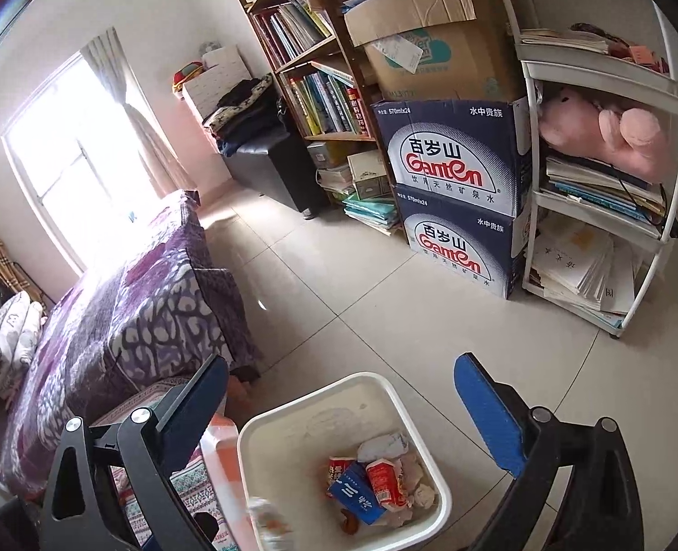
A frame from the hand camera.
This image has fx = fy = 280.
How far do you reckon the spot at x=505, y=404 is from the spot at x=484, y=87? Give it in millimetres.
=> 506 mm
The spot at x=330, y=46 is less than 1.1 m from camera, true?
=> yes
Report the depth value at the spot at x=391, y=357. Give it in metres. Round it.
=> 0.63 m
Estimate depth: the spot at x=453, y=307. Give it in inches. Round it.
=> 26 in
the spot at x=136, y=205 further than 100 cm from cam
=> yes
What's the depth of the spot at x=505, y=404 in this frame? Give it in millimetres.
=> 69 mm
